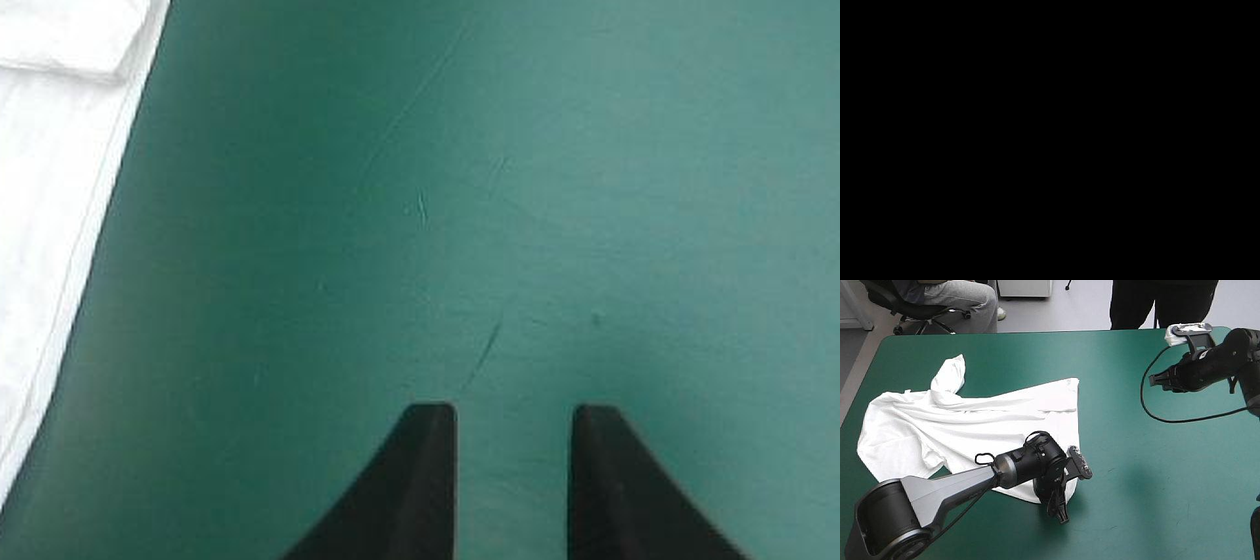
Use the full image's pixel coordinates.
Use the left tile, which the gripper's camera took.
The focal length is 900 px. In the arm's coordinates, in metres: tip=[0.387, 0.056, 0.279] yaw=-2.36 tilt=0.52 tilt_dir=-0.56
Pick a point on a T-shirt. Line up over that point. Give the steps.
T-shirt: pixel (9, 75)
Going straight down, the gripper lands at: (573, 403)
Error right in the image ≈ -0.224 m
Error up in the image ≈ 0.124 m
Image right, in the arm's axes = (cos(yaw), sin(yaw)) = (cos(-2.36), sin(-2.36)) = (-0.710, -0.704)
Image up, in the arm's axes = (-sin(yaw), cos(yaw)) = (0.704, -0.710)
Move = error right × image right + error up × image up = -0.224 × (-0.710, -0.704) + 0.124 × (0.704, -0.710) = (0.246, 0.070) m
Goal = tip + move = (0.387, 0.056) + (0.246, 0.070) = (0.633, 0.126) m
Length of the move = √(0.246² + 0.070²) = 0.256 m
Lined up before moving (within 0.02 m)? 0.256 ≥ 0.02, so no
